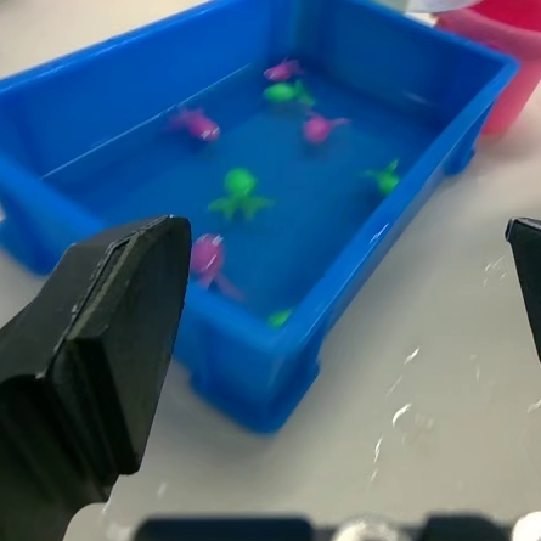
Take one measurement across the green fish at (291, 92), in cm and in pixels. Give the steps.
Actual size ≈ 3.5 cm
Edges: (265, 89), (309, 94)
Apparent size = √((309 − 265)² + (94 − 89)²) = 44 px
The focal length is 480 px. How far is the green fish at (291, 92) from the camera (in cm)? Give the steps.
Depth = focal length × actual size ÷ apparent size = 480 × 3.5 ÷ 44 = 38.2 cm
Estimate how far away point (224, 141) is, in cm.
31.6
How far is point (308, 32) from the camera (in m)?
0.388
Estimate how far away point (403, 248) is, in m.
0.296
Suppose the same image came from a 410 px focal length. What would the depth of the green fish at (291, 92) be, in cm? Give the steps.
Depth = focal length × actual size ÷ apparent size = 410 × 3.5 ÷ 44 = 32.6 cm
